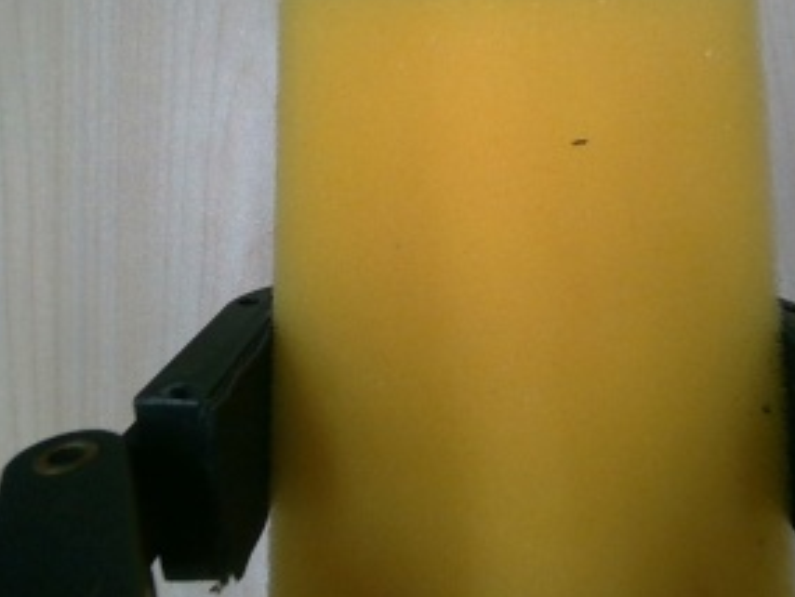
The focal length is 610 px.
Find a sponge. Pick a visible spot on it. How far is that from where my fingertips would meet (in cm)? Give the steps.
Where the fingertips would meet: pixel (498, 311), depth ≈ 11.2 cm
Sponge: pixel (525, 277), depth ≈ 8.0 cm
Ahead = object depth - fingertip depth = 8.0 - 11.2 = -3.2 cm
Right of the fingertips ≈ 0.1 cm
Down from the fingertips ≈ -0.6 cm
Straight-line distance = √(ahead² + right² + down²) = √((-3.2)² + 0.1² + (-0.6)²) = 3.3 cm
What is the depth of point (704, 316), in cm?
8.1
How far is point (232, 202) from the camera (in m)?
0.15
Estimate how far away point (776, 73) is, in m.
0.14
